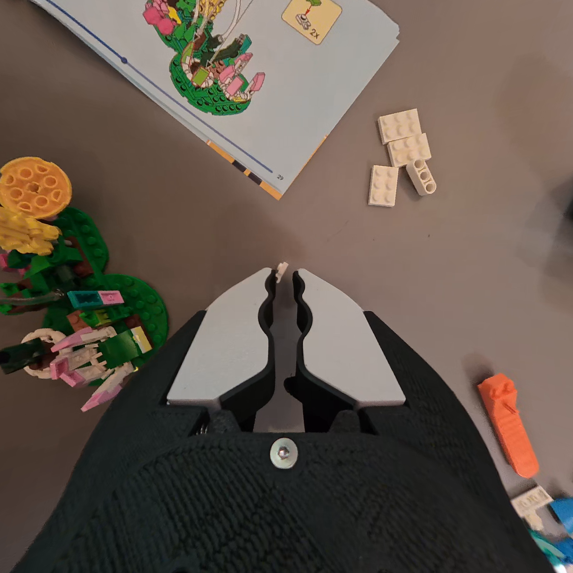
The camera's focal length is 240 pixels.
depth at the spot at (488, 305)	0.160 metres
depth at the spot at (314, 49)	0.151 metres
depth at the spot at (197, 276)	0.156 metres
